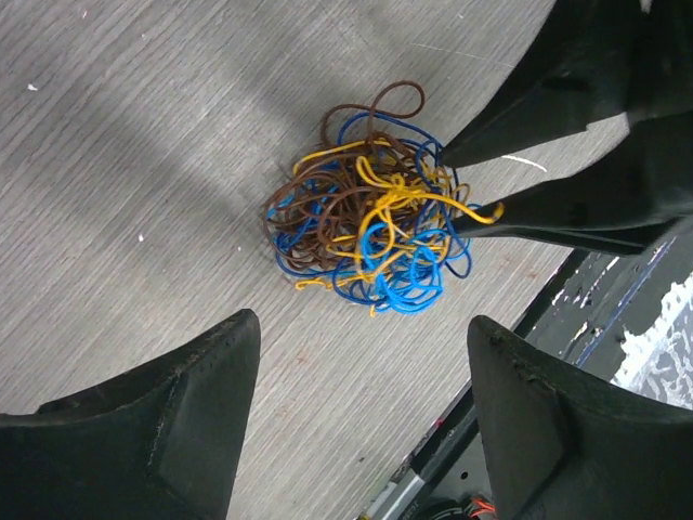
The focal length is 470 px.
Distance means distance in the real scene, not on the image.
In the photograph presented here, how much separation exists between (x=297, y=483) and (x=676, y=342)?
1.115 ft

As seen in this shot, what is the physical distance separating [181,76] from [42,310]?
0.400 ft

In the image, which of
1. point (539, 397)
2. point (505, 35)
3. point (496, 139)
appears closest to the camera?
point (539, 397)

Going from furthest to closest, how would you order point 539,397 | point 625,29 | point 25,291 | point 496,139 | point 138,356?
point 138,356, point 25,291, point 496,139, point 625,29, point 539,397

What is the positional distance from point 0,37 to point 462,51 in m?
0.215

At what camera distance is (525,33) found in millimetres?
272

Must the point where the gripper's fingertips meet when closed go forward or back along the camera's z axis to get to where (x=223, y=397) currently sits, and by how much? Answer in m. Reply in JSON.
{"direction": "back", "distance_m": 0.037}

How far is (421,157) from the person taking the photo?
0.240 meters

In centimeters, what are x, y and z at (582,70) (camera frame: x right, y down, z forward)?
(7.6, -6.1, 14.7)

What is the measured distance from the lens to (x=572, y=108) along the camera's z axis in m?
0.168

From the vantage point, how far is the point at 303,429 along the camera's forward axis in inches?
10.94

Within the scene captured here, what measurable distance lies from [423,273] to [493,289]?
10.1cm

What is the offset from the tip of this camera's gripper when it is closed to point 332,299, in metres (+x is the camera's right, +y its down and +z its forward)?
(-0.012, 0.004, 0.117)

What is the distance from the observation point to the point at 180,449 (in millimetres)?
87

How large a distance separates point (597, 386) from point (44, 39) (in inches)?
9.03

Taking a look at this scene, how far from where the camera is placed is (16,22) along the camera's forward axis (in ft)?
0.620

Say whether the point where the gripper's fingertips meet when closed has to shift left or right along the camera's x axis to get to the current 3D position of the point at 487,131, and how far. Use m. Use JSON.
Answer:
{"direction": "right", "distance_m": 0.051}

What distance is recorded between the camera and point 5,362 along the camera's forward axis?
214mm

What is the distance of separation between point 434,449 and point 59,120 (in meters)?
0.287

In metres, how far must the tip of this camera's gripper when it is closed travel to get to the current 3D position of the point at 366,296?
0.104

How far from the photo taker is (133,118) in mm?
211

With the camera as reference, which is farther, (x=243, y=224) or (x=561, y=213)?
(x=243, y=224)

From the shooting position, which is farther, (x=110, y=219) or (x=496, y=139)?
(x=110, y=219)

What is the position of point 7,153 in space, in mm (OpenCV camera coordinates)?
(-139, -44, 197)

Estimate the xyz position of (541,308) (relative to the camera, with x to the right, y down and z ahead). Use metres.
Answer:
(0.141, 0.035, 0.328)

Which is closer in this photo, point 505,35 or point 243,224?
point 243,224

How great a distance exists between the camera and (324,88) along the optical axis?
0.779 feet
